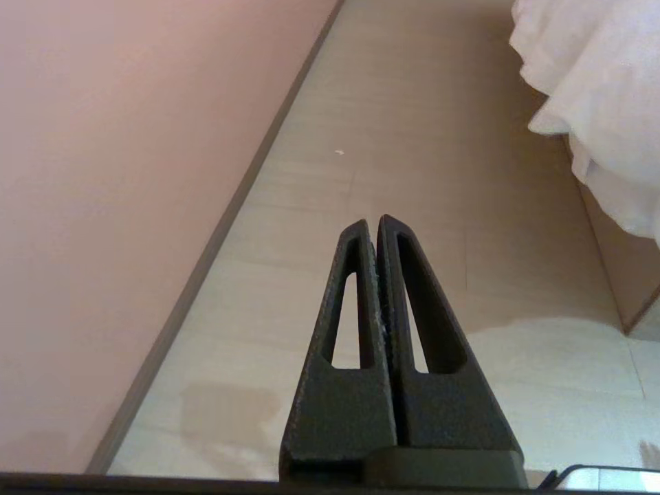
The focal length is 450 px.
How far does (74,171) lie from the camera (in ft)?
1.926

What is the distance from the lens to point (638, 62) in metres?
0.486

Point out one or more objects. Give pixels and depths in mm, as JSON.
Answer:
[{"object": "duvet", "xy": [637, 104], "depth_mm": 488}, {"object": "pale floor", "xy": [403, 138], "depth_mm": 1344}, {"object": "pink wall", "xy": [67, 172], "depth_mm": 576}]

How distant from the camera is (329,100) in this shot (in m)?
1.500

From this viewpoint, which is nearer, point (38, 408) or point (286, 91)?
point (38, 408)

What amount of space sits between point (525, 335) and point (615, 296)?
24.0cm

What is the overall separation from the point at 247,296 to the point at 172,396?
0.825ft

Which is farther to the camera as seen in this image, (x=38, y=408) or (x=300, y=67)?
(x=300, y=67)

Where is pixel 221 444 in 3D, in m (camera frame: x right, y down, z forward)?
(-0.186, 0.337, 0.759)

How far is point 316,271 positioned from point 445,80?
3.153 feet

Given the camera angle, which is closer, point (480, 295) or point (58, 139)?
point (58, 139)

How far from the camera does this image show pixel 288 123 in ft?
4.604

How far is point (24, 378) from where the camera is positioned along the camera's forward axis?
0.542m

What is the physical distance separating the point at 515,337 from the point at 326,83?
1.090 metres

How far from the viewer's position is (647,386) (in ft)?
2.629

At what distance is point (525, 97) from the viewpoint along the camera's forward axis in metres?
1.488

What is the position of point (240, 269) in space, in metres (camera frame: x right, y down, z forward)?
(-0.204, 0.051, 1.019)

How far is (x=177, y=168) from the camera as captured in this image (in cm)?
84.4
